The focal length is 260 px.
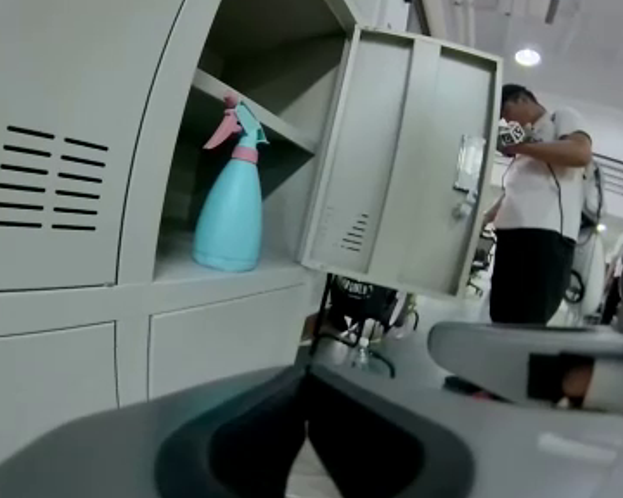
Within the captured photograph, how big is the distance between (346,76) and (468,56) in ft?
0.69

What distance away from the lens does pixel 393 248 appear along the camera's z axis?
1.254ft

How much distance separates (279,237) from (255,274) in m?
0.18

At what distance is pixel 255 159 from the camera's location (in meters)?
0.30

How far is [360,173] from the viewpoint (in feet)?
1.27

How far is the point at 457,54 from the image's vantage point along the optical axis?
0.34m

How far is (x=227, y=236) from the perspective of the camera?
28.4 centimetres

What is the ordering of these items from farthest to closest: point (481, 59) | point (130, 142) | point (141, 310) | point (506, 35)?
1. point (506, 35)
2. point (481, 59)
3. point (141, 310)
4. point (130, 142)

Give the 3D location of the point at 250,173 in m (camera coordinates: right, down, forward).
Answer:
(-0.073, -0.090, 0.296)

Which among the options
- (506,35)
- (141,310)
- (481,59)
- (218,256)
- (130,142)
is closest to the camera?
(130,142)

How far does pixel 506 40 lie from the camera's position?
3.26m

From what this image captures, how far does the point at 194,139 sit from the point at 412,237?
52.9cm

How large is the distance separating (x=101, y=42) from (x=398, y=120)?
380mm

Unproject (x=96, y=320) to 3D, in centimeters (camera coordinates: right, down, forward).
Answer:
(-16.1, 5.6, 15.8)

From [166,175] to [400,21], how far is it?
2366 mm

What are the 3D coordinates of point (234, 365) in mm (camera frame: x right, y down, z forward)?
(-99, 153, 317)

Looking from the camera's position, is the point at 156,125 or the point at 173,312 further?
the point at 173,312

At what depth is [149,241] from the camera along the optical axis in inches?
7.28

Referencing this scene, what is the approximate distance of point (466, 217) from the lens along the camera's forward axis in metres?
0.37

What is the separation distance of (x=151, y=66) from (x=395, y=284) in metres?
0.39

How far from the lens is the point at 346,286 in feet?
3.34

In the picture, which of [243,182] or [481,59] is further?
[481,59]

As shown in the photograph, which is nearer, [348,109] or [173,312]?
[173,312]
